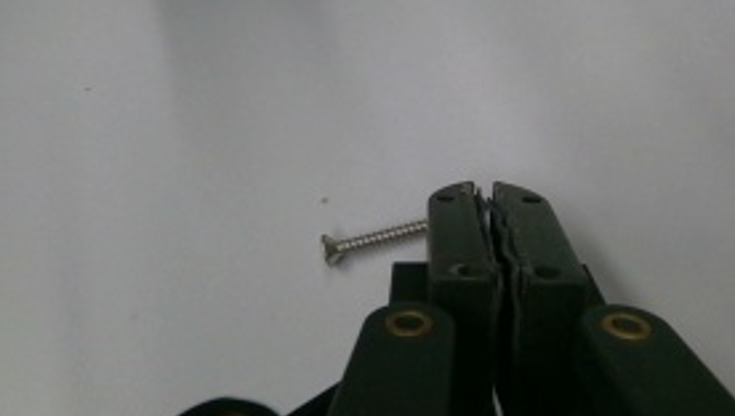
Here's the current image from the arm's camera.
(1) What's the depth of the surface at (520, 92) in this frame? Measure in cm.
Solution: 12.4 centimeters
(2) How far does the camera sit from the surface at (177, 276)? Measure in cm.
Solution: 13.1 centimeters
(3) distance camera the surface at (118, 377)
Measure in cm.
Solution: 12.7 centimeters
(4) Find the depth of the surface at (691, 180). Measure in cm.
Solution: 10.8 centimeters
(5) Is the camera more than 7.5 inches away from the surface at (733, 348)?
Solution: no
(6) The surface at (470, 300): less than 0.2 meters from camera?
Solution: yes
